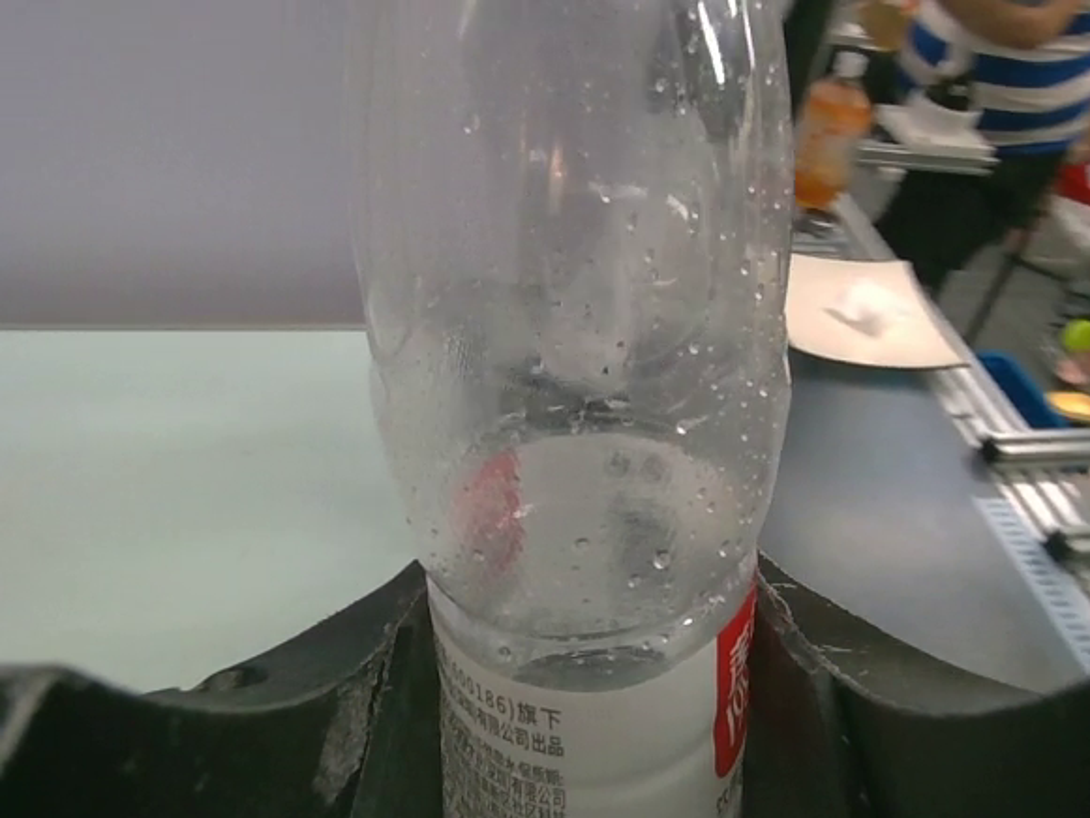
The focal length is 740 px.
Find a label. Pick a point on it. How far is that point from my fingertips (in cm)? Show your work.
Where the fingertips would meet: pixel (597, 543), depth ≈ 14.9 cm
Label: pixel (586, 796), depth ≈ 8.8 cm
Ahead = object depth - fingertip depth = 8.8 - 14.9 = -6.1 cm
Right of the fingertips ≈ -0.1 cm
Down from the fingertips ≈ 2.3 cm
Total distance = √(ahead² + right² + down²) = √((-6.1)² + (-0.1)² + 2.3²) = 6.5 cm
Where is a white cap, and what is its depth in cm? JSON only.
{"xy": [848, 64], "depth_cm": 98.5}
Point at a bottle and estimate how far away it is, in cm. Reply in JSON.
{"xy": [835, 121], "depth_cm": 99.7}
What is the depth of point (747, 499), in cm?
9.4
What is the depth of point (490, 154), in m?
0.08
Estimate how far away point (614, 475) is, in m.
0.08
